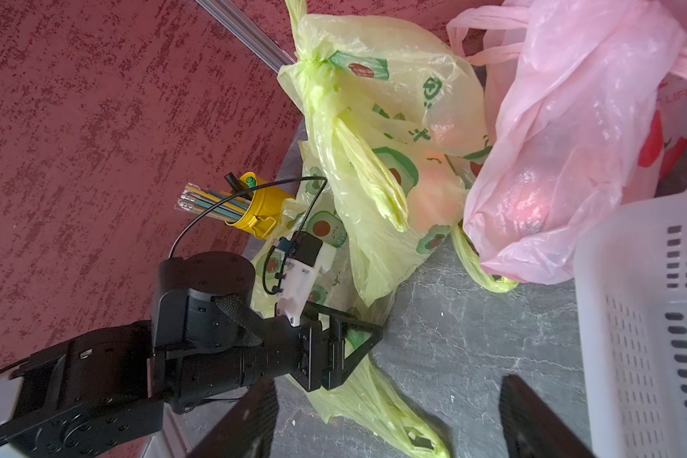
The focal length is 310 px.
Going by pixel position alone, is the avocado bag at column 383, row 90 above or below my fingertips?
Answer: Above
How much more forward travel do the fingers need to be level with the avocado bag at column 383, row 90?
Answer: Approx. 0.204 m
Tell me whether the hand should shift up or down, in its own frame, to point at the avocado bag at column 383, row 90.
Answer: Up
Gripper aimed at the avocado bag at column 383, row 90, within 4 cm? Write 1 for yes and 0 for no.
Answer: 0
